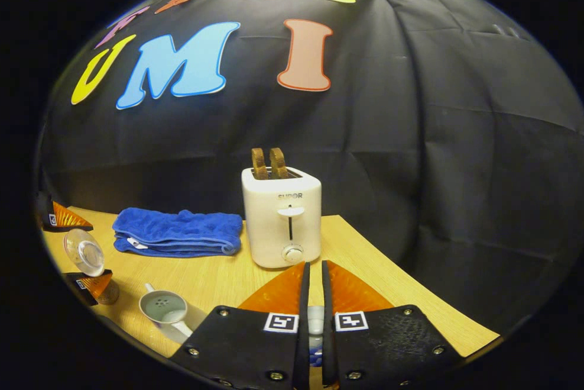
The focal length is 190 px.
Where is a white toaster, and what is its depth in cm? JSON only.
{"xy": [282, 199], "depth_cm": 26.1}
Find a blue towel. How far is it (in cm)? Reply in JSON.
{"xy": [182, 235], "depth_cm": 30.4}
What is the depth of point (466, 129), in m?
0.322
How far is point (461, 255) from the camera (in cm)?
32.7
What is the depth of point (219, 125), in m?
0.402
